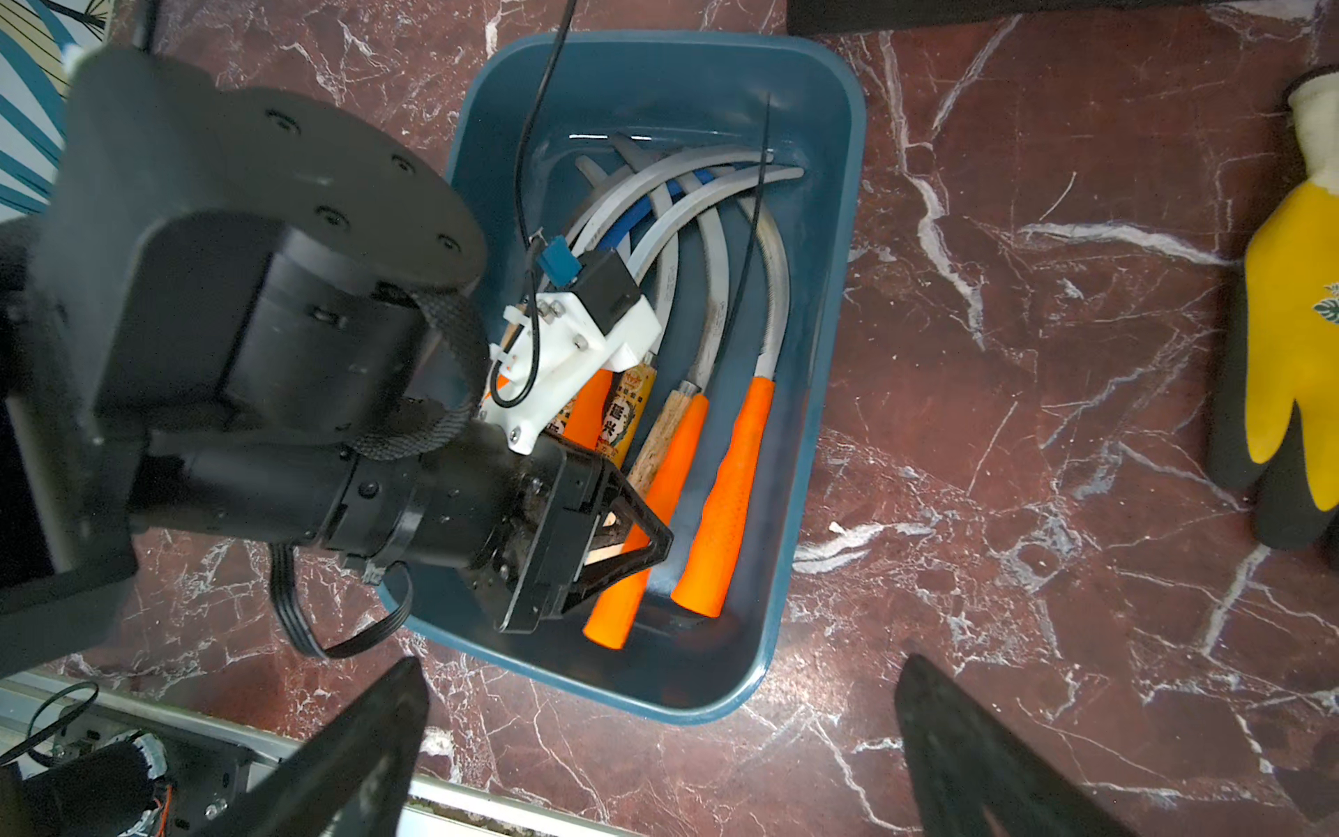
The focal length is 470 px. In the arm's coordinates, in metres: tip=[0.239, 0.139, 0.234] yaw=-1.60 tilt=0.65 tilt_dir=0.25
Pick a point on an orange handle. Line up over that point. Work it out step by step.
Orange handle: pixel (704, 585)
Spot straight below the gripper: (725, 555)
Error right in the picture ≈ -0.013 m
Error up in the picture ≈ -0.017 m
Picture right, in the arm's axes = (cos(yaw), sin(yaw)) = (cos(-1.60), sin(-1.60)) = (-0.029, -1.000)
Picture up, in the arm's axes = (-sin(yaw), cos(yaw)) = (1.000, -0.029)
Move = error right * picture right + error up * picture up = -0.013 * (-0.029, -1.000) + (-0.017) * (1.000, -0.029) = (-0.017, 0.013) m
New position = tip + move = (0.239, 0.139) + (-0.017, 0.013) = (0.222, 0.152) m
Distance to move = sqrt((-0.017)^2 + 0.013^2) = 0.021 m
Lined up before the move (within 0.02 m)? 0.021 >= 0.02, so no
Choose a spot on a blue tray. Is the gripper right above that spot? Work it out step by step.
Blue tray: pixel (676, 88)
Spot straight below the gripper: (725, 555)
Error right in the picture ≈ -0.026 m
Error up in the picture ≈ 0.280 m
Picture right, in the arm's axes = (cos(yaw), sin(yaw)) = (cos(-1.60), sin(-1.60)) = (-0.029, -1.000)
Picture up, in the arm's axes = (-sin(yaw), cos(yaw)) = (1.000, -0.029)
Move = error right * picture right + error up * picture up = -0.026 * (-0.029, -1.000) + 0.280 * (1.000, -0.029) = (0.281, 0.018) m
New position = tip + move = (0.239, 0.139) + (0.281, 0.018) = (0.520, 0.157) m
Distance to move = sqrt(0.281^2 + 0.018^2) = 0.282 m
Lined up (within 0.02 m)? 0.282 >= 0.02, so no
